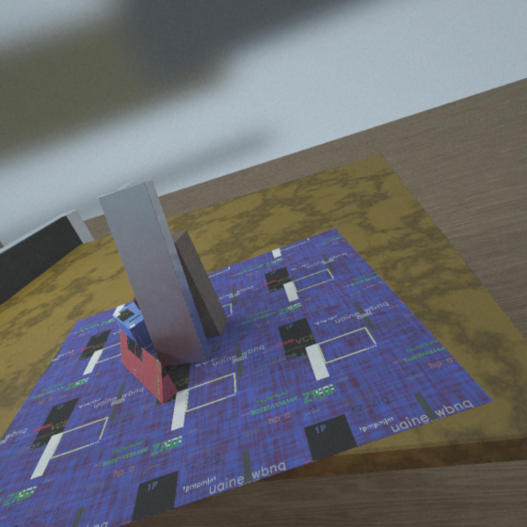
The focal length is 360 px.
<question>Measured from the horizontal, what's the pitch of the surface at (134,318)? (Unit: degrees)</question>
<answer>1°</answer>
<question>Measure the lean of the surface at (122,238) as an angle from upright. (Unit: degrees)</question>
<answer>13°</answer>
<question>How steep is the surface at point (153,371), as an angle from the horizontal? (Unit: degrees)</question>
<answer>65°</answer>
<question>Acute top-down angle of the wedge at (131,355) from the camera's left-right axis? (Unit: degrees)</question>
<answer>48°</answer>
